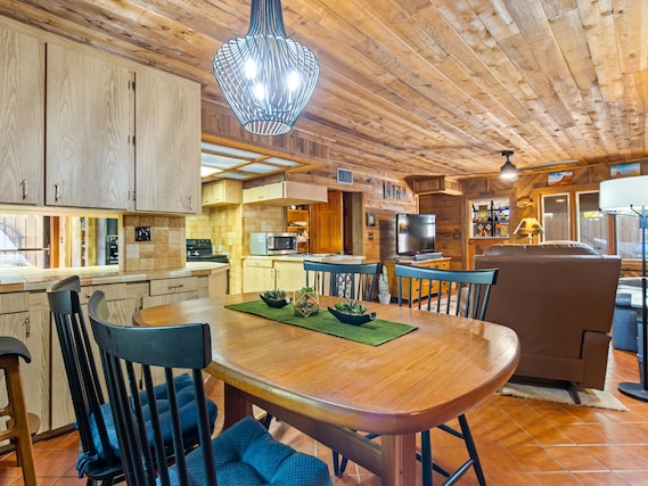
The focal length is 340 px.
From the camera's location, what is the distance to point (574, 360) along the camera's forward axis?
244 cm

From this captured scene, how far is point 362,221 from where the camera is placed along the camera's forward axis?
6009mm

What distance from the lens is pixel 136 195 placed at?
98.1 inches

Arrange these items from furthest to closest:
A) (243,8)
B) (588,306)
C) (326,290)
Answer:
1. (326,290)
2. (588,306)
3. (243,8)

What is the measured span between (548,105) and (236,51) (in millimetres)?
3266

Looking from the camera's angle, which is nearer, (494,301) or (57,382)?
(57,382)

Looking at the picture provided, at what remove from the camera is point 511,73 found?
8.95ft

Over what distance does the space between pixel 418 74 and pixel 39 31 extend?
2.53m

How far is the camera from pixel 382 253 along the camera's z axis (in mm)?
6522

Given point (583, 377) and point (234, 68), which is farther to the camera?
point (583, 377)

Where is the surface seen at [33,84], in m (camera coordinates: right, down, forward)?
(-1.75, -0.95, 2.02)

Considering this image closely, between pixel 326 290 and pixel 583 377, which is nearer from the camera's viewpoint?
pixel 583 377

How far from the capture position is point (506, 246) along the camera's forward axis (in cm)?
273

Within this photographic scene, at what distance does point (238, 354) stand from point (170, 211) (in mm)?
2002

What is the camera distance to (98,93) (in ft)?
7.46

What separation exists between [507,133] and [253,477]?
180 inches

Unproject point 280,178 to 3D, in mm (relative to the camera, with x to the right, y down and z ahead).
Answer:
(-610, -909, 4784)

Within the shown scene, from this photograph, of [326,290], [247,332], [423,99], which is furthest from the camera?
[326,290]

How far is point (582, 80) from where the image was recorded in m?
2.87

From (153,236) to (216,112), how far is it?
49.4 inches

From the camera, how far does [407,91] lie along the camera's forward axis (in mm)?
2968

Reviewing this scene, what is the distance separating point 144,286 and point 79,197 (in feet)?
2.34

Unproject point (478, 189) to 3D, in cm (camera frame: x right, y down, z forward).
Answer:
(324, -112, 725)
